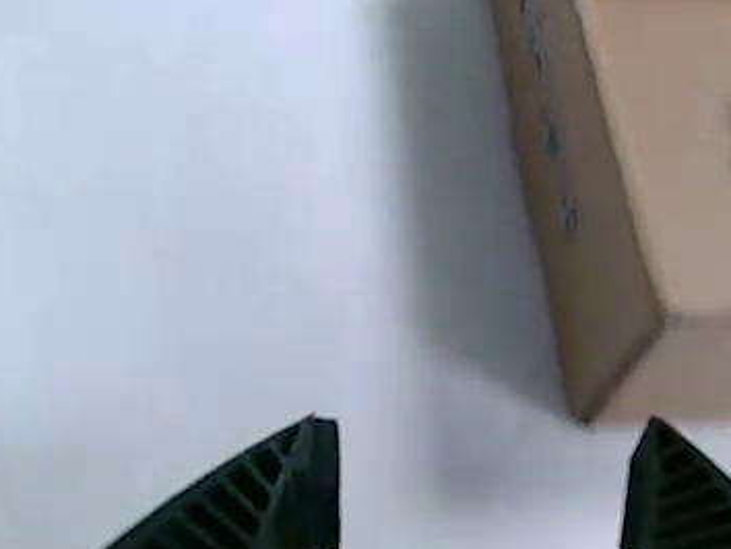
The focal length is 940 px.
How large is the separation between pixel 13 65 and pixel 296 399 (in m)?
0.108

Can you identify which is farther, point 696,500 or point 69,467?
point 69,467

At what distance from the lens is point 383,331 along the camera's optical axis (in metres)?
0.203

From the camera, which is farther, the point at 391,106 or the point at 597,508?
the point at 391,106

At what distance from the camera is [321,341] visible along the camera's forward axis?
0.655 ft

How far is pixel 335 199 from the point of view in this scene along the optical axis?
219 millimetres

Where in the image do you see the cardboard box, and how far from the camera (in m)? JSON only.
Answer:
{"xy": [570, 192], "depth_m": 0.195}

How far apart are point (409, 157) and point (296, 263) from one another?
4.2cm

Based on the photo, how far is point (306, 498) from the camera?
122mm

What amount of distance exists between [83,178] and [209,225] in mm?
30

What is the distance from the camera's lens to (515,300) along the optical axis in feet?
0.694

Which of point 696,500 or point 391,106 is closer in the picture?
point 696,500

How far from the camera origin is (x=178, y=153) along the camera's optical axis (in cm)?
21.9

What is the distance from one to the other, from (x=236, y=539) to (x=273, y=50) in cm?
16.0

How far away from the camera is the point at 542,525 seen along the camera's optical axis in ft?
0.610

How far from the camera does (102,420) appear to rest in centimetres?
18.5

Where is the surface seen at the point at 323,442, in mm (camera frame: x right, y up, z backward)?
(-6, -23, -126)

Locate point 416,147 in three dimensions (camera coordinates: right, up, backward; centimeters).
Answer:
(1.2, 3.1, -22.9)
